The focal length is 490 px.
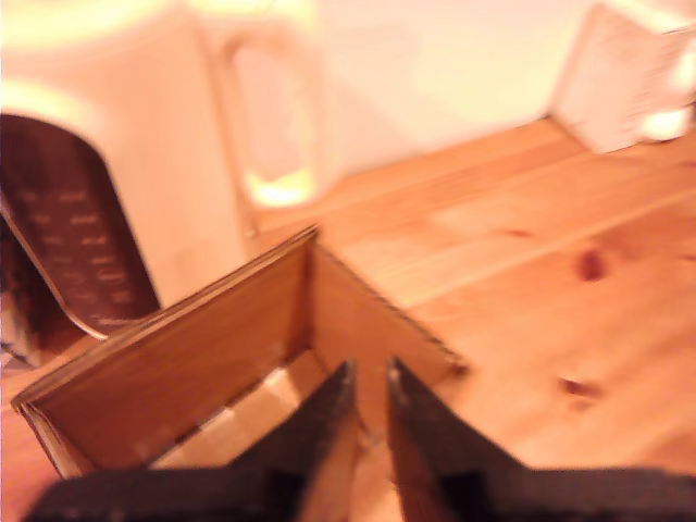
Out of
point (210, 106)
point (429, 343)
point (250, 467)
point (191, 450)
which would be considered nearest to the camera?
point (250, 467)

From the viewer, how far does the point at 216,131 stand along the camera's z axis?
0.919ft

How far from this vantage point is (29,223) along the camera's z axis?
0.879 feet

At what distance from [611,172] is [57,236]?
55.7cm

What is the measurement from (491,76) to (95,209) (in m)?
0.435

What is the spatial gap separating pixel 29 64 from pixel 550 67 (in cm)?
53.2

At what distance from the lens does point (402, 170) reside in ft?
1.823

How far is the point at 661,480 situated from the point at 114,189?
0.860 ft

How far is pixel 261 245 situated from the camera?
18.53 inches

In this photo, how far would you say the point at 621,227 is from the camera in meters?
0.512

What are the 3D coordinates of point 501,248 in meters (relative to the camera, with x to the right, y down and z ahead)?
(0.149, -0.016, 0.486)

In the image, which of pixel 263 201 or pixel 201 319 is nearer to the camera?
pixel 201 319

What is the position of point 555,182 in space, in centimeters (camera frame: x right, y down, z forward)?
(22.9, -9.3, 55.4)

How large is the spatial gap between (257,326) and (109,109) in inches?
5.14

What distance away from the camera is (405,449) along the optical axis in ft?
0.312

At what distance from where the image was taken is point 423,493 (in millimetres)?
82

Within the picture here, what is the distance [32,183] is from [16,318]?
16.4 cm

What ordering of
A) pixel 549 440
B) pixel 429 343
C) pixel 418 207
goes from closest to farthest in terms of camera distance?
pixel 429 343
pixel 549 440
pixel 418 207

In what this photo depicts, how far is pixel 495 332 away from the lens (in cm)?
42.4

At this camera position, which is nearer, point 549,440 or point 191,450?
point 191,450

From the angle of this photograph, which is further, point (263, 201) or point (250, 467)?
point (263, 201)

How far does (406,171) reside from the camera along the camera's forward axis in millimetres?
555

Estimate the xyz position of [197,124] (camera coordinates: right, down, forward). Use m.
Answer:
(-0.083, -0.076, 0.265)
